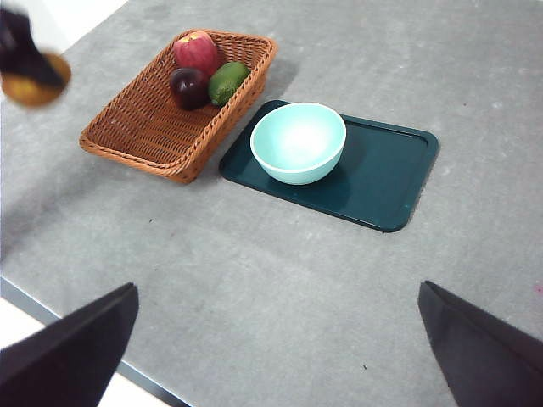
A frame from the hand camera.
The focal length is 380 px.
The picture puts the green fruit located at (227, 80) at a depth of 56.2 cm.
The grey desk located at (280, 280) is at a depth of 42.7 cm.
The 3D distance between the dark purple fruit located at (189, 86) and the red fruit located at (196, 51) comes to 6.9 cm.
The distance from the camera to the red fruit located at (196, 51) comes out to 59.6 cm.
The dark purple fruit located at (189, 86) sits 56.7 cm from the camera.
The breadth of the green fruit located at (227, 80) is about 4.3 cm.
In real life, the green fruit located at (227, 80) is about 7.5 cm long.
